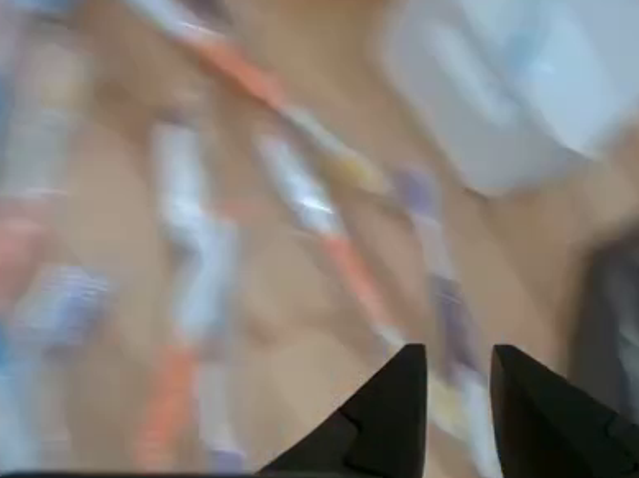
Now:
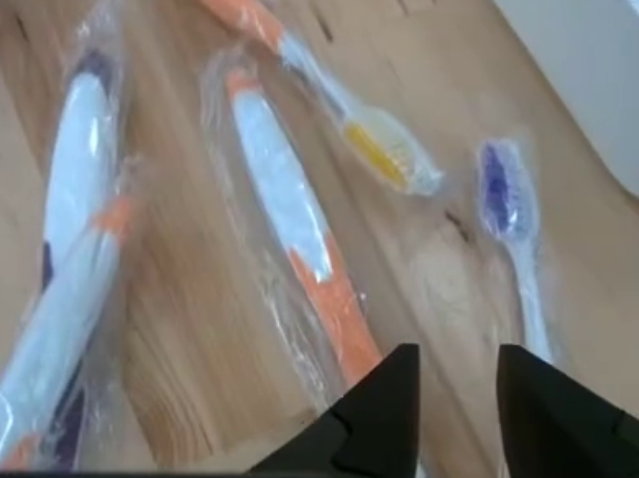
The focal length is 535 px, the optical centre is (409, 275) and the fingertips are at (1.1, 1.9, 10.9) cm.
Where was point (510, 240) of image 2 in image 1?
[424, 216]
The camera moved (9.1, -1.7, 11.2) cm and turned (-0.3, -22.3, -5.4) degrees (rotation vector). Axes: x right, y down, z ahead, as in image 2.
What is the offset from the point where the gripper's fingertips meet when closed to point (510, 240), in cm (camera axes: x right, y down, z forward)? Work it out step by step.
Same point in image 1: (424, 216)
Lens distortion: small
With the camera's turn undone = (424, 216) rotated by (0.3, 22.3, 5.4) degrees = (652, 220)
Disparity in x = 652 − 510 = 142 px
Pixels from centre = 652 − 409 = 243 px
Depth = (focal length × move right − pixels from centre × move ahead) / disparity = (535 × 9.1 − 243 × 11.2) / 142 = (4868.5 − 2721.6) / 142 = 2146.9 / 142 = 15.1 cm
Right of the camera = (x − centre x) × depth / focal length = (510 − 409) × 15.1 / 535 = 2.9 cm
Down from the camera = (y − centre y) × depth / focal length = (240 − 275) × 15.1 / 535 = -1.0 cm
Offset = (right, down, depth) − fingertips = (2.9, -1.0, 15.1) − (1.1, 1.9, 10.9) = (1.8, -2.9, 4.2) cm
Between the fingers? no
